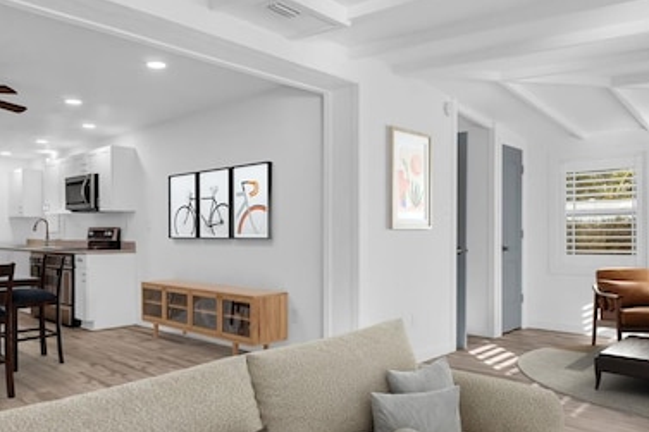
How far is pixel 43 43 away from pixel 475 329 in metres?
5.17

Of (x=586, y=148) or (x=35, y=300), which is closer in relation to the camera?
(x=35, y=300)

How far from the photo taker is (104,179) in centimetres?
658

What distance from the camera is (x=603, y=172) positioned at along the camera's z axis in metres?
6.93

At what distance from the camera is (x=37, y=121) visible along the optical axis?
6001 millimetres

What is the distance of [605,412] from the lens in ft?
12.3

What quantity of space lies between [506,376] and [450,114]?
243cm

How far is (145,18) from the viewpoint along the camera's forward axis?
2.94 meters

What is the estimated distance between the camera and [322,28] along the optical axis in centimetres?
351

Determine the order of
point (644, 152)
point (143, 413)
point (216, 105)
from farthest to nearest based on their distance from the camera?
point (644, 152), point (216, 105), point (143, 413)

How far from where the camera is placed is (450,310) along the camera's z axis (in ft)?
17.5

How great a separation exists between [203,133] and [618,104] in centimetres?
416

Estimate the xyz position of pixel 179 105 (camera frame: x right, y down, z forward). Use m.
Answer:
(-1.50, -1.13, 5.54)

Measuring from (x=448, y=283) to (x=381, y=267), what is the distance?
109cm

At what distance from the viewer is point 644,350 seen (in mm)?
4359

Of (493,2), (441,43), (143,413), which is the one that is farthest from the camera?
(441,43)

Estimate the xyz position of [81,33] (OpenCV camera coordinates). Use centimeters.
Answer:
(-158, -118, 344)

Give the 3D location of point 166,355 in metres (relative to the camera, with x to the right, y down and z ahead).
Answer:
(-1.50, 1.32, 4.98)

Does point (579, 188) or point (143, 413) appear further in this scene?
point (579, 188)

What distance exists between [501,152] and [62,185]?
582 cm

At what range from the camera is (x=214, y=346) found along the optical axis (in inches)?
212

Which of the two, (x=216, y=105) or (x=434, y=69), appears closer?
(x=434, y=69)

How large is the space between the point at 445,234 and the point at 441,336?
3.10 feet
